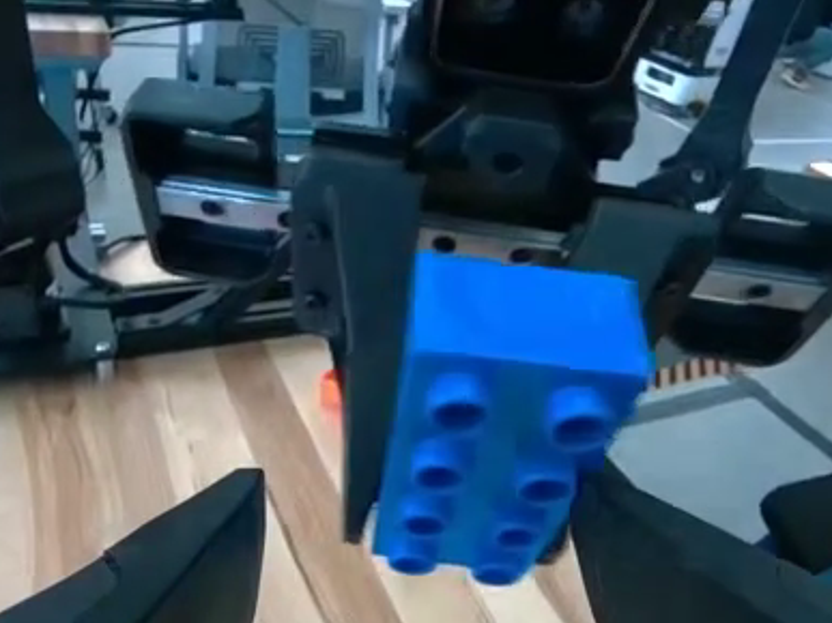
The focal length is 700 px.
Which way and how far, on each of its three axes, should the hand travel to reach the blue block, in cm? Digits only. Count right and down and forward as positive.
[1.1, -2.6, -0.8]
